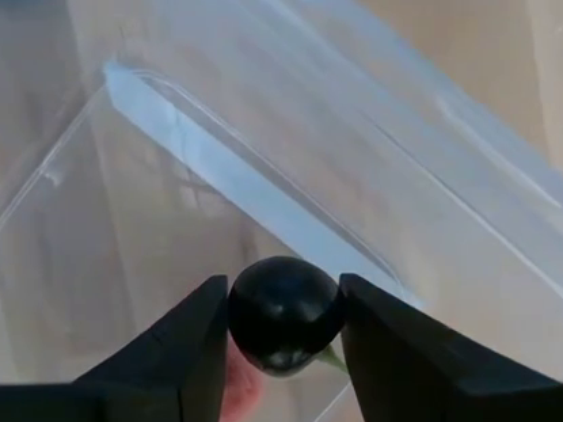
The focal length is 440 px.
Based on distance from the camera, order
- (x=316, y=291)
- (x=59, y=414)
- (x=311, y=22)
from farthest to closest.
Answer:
1. (x=311, y=22)
2. (x=316, y=291)
3. (x=59, y=414)

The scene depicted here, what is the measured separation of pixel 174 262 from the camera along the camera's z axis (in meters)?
0.142

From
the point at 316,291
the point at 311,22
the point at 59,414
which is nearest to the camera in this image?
the point at 59,414

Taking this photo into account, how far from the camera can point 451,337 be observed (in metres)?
0.075

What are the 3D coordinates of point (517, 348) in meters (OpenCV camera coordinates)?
(0.073, 0.043, 0.143)

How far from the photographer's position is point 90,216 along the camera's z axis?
5.60 inches

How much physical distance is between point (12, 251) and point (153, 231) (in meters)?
0.051

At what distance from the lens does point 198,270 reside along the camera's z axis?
0.465 feet

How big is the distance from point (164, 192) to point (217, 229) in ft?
0.070

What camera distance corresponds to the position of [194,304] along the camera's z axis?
0.084 m

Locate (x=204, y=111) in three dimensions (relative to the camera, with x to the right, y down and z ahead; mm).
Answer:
(-25, -32, 139)

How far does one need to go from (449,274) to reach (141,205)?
0.101 metres

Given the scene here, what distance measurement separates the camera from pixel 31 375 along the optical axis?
14.3cm

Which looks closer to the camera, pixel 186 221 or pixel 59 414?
pixel 59 414

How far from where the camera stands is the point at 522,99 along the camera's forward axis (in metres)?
0.140

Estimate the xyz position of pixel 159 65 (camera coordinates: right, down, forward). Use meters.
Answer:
(-0.039, -0.046, 0.138)

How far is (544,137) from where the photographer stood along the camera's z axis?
14.0 cm

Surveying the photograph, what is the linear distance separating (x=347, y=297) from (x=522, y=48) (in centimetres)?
9.8

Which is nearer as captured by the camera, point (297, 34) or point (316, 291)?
point (316, 291)

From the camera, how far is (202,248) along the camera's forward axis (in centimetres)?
14.2

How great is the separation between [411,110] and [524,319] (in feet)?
0.243

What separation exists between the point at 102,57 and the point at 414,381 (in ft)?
0.424

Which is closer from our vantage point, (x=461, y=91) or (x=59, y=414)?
(x=59, y=414)
